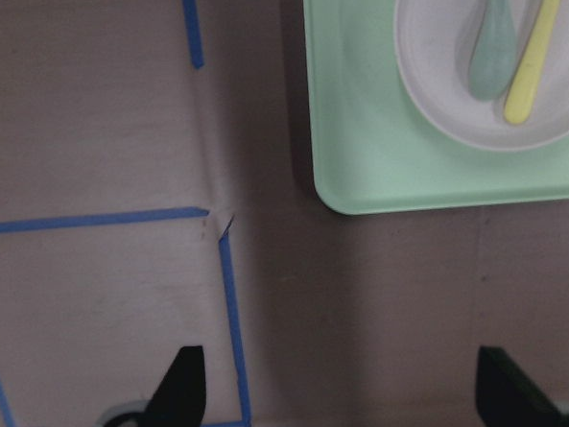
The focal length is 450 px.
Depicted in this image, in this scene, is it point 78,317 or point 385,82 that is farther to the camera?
point 78,317

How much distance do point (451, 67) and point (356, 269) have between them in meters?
0.192

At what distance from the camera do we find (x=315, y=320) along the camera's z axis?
43.3 centimetres

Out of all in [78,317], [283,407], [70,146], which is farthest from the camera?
[283,407]

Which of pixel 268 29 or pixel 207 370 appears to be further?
pixel 207 370

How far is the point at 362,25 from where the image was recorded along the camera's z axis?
346 millimetres

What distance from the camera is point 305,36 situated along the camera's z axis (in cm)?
34.6

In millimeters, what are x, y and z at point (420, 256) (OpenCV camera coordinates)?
(128, 41, 418)

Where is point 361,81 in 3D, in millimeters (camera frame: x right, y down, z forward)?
(62, -107, 361)

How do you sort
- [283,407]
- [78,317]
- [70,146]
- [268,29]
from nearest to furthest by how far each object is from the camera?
[268,29] → [70,146] → [78,317] → [283,407]

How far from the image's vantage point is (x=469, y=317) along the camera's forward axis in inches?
17.43

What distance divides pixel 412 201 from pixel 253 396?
25.3 cm

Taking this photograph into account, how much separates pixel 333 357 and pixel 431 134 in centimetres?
23.5

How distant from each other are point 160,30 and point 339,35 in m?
0.136

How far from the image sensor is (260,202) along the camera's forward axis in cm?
39.3

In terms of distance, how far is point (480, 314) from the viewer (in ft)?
1.453

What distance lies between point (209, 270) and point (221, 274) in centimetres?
1.1

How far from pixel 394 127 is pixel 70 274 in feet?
1.025

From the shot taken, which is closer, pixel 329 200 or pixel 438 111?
pixel 438 111

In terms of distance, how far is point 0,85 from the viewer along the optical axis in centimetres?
34.9

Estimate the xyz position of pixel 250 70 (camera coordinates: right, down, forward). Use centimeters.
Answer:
(-2.6, -11.3, 35.4)

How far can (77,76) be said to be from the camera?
0.350 metres

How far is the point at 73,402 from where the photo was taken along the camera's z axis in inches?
17.79
